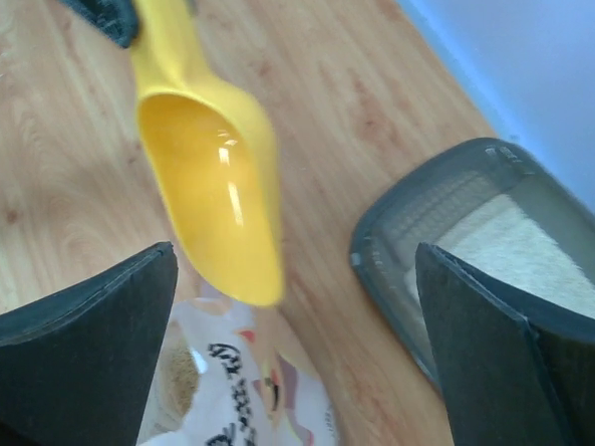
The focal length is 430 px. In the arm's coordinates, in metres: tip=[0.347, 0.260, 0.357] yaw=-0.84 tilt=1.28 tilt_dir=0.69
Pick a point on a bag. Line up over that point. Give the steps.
Bag: pixel (241, 390)
Spot straight below the gripper: (266, 292)
Offset right in the image ≈ -0.008 m
Offset up in the image ≈ -0.045 m
Image right, in the arm's axes = (cos(yaw), sin(yaw)) = (cos(-0.84), sin(-0.84)) = (0.667, -0.745)
Image up, in the arm's axes = (-sin(yaw), cos(yaw)) = (0.745, 0.667)
Move = offset right × image right + offset up × image up = -0.008 × (0.667, -0.745) + (-0.045) × (0.745, 0.667) = (-0.039, -0.024) m
Target = tip + move = (0.347, 0.260) + (-0.039, -0.024) = (0.308, 0.236) m
Length of the move = √((-0.039)² + (-0.024)²) = 0.046 m
Lined up to begin with (within 0.02 m)? 0.046 ≥ 0.02, so no
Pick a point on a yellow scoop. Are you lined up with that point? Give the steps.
Yellow scoop: pixel (206, 129)
Spot straight below the gripper: (266, 292)
Offset right in the image ≈ -0.031 m
Offset up in the image ≈ 0.061 m
Image right, in the arm's axes = (cos(yaw), sin(yaw)) = (cos(-0.84), sin(-0.84)) = (0.667, -0.745)
Image up, in the arm's axes = (-sin(yaw), cos(yaw)) = (0.745, 0.667)
Move = offset right × image right + offset up × image up = -0.031 × (0.667, -0.745) + 0.061 × (0.745, 0.667) = (0.025, 0.064) m
Target = tip + move = (0.347, 0.260) + (0.025, 0.064) = (0.372, 0.324) m
Length of the move = √(0.025² + 0.064²) = 0.069 m
Lined up (within 0.02 m)? 0.069 ≥ 0.02, so no
